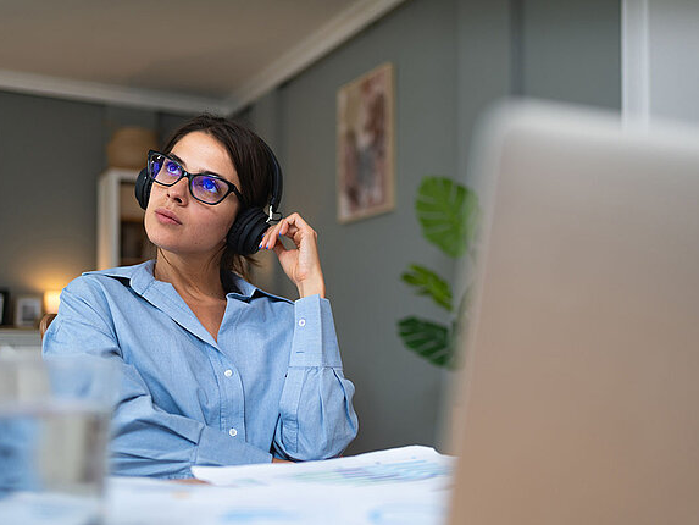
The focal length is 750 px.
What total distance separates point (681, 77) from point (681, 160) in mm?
2275

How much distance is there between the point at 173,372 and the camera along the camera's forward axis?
1224 mm

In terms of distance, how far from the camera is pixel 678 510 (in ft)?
1.48

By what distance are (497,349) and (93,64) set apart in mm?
5193

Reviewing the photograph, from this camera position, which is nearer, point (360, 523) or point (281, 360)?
point (360, 523)

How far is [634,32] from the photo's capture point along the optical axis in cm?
246

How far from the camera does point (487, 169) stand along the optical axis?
1.21 feet

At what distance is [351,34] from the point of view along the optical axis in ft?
13.9

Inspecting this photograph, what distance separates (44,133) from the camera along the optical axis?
5443mm

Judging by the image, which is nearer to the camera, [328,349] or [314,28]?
[328,349]

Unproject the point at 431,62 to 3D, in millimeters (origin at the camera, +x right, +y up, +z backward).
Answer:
(400, 975, -3650)

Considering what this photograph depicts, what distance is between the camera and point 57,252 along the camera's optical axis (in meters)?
5.42

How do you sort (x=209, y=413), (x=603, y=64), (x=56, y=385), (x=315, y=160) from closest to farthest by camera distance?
(x=56, y=385), (x=209, y=413), (x=603, y=64), (x=315, y=160)

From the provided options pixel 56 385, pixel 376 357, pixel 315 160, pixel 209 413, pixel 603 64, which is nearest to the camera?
pixel 56 385

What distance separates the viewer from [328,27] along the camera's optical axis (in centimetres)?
437

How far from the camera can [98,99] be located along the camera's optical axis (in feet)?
18.2

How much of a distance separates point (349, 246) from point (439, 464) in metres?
3.50

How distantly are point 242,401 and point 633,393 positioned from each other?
95cm

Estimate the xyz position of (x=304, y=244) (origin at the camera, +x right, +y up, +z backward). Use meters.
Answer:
(-0.09, 0.04, -1.50)

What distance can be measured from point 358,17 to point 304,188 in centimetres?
117

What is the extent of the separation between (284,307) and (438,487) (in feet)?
2.86

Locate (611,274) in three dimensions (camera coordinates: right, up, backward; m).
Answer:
(0.14, -0.01, -0.40)
